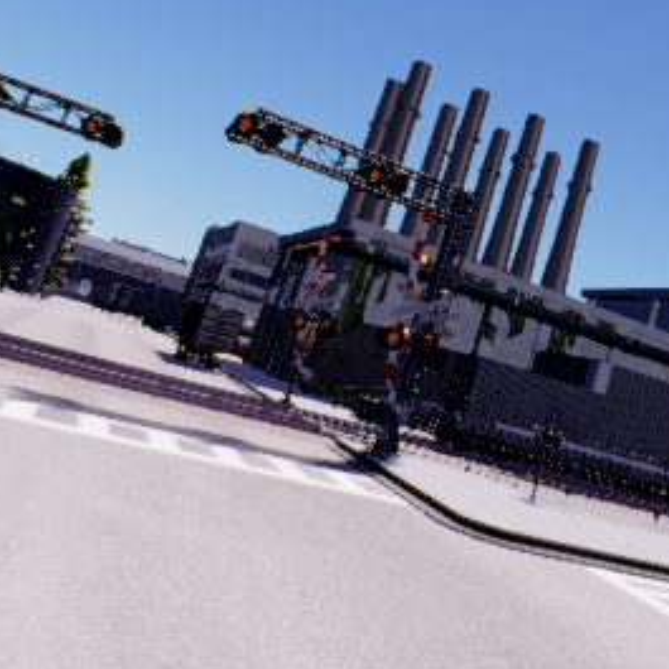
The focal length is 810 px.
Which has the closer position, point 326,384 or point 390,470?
point 390,470

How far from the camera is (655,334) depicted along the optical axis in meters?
55.3

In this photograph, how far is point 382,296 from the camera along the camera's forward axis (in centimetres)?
5099

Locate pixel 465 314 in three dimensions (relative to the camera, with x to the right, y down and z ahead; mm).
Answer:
(8835, -1358, 52540)

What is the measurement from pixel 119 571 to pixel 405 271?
41.3 meters

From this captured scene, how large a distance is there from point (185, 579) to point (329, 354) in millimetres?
40316

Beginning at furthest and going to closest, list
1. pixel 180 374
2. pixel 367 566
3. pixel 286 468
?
pixel 180 374 > pixel 286 468 > pixel 367 566

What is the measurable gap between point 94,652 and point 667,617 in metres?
10.5

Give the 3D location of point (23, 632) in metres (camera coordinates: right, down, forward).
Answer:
(-2.27, 2.23, 7.35)

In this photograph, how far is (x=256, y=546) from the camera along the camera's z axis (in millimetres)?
11845

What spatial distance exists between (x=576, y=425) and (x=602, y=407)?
147 cm

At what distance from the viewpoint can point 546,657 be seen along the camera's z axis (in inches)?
392

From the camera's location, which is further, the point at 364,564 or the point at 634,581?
the point at 634,581

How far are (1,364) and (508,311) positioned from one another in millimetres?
34094

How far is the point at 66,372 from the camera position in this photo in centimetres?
2542

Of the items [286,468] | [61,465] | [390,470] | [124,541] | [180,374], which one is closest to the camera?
[124,541]

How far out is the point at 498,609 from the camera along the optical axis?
11.7 metres

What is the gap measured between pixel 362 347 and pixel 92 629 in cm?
4343

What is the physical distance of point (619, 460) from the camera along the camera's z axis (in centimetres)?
3533

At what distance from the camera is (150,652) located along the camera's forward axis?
751cm

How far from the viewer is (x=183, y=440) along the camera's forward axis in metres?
19.8

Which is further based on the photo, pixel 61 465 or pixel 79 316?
pixel 79 316

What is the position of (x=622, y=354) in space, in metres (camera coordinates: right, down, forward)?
(20.64, 1.55, 55.51)
